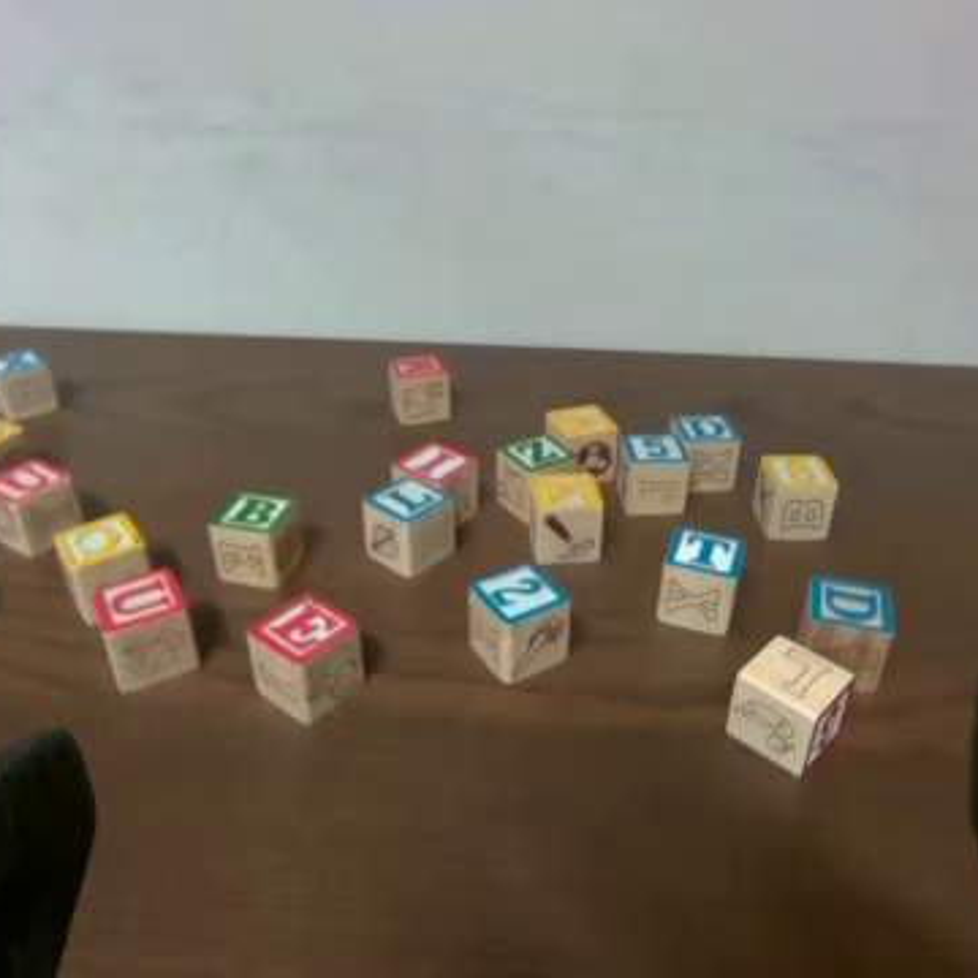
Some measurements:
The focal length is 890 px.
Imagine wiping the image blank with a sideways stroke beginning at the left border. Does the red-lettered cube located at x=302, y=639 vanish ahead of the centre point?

yes

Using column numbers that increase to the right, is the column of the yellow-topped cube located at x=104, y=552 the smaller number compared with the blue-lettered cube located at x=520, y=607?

yes

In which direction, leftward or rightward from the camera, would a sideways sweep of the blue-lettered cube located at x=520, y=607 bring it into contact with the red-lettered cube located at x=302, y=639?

leftward

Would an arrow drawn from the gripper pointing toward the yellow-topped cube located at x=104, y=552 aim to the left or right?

left

